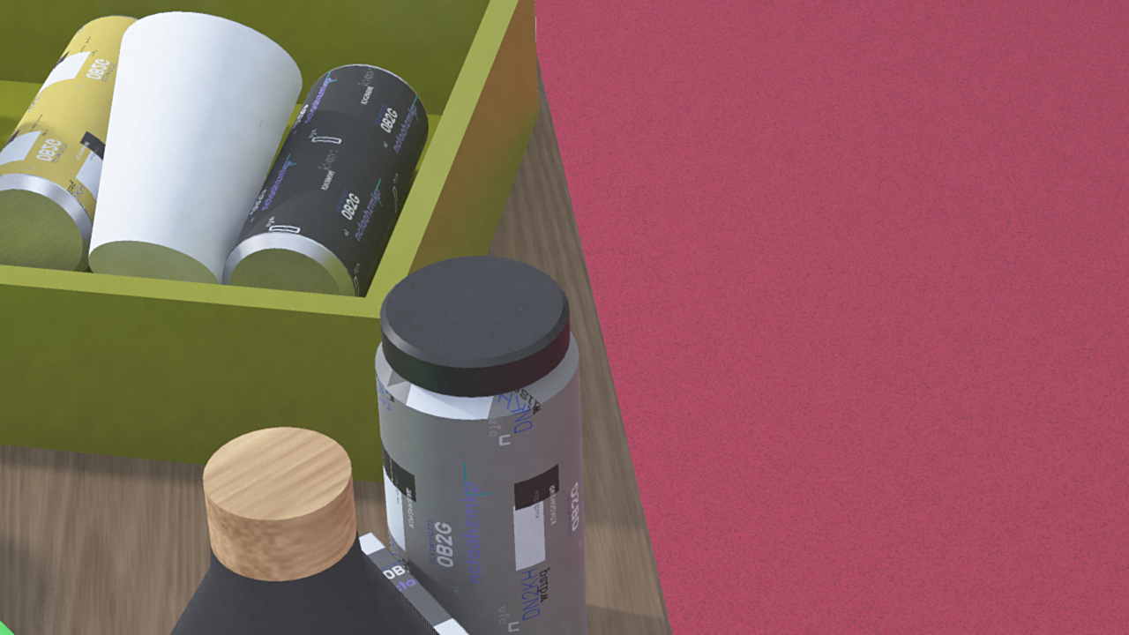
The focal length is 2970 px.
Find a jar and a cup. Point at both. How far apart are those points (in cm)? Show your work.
Jar: at (485, 444), depth ~ 92.4 cm
Cup: at (188, 145), depth ~ 114.0 cm
Gap in the image plane ~ 16.0 cm
Depth gap = 114.0 - 92.4 = 21.6 cm
Distance = sqrt(gap in the image plane**2 + depth gap**2) = sqrt(16.0**2 + 21.6**2) = 26.9 cm
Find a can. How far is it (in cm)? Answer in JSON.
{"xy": [332, 186], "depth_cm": 115.8}
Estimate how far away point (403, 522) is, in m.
0.96
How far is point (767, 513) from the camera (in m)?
2.19
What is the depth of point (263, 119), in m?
1.16
